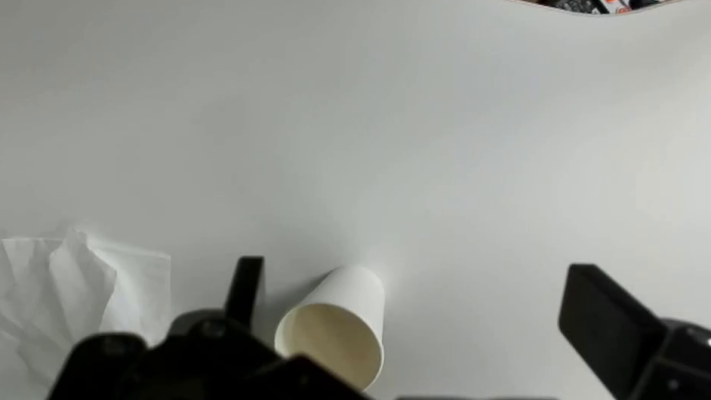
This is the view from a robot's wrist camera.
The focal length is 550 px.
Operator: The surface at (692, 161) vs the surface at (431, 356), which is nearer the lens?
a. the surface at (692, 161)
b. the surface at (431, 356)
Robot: a
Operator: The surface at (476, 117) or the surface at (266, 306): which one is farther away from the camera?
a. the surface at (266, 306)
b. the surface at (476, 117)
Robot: a
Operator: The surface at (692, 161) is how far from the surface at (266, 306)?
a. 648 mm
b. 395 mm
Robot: b
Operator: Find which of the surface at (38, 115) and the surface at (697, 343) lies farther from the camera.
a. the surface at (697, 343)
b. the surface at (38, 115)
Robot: b
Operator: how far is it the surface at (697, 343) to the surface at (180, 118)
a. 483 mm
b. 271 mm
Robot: a
